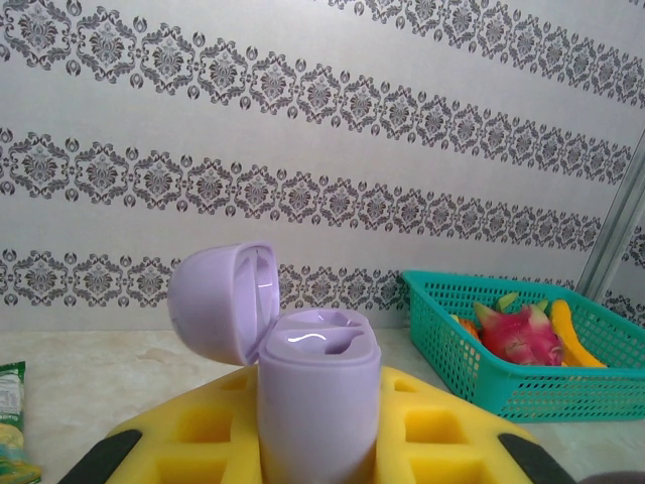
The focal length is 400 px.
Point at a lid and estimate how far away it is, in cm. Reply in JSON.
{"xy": [225, 287], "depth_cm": 6.6}
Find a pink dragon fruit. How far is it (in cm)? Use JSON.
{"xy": [522, 338], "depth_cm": 52.7}
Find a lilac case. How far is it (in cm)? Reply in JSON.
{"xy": [316, 357], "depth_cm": 6.1}
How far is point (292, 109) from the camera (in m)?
0.495
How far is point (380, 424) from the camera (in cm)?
6.6
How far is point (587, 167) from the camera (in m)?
0.699
